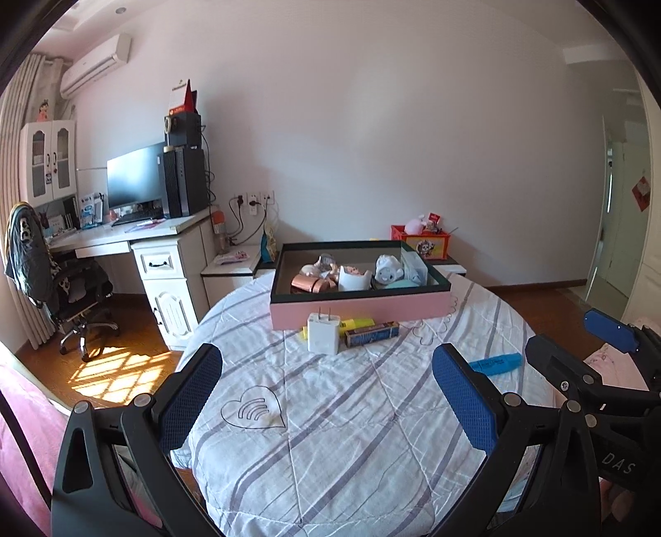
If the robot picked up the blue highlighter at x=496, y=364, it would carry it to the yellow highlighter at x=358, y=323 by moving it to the left in the frame.
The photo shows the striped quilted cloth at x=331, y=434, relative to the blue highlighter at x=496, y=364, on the left.
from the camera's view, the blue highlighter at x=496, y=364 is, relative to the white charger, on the right.
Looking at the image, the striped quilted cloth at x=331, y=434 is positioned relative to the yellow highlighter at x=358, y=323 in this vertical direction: down.
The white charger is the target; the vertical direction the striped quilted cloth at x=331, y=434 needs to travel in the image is up.
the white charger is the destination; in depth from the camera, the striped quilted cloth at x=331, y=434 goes farther
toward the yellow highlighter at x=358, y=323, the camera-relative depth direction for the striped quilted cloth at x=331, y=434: farther
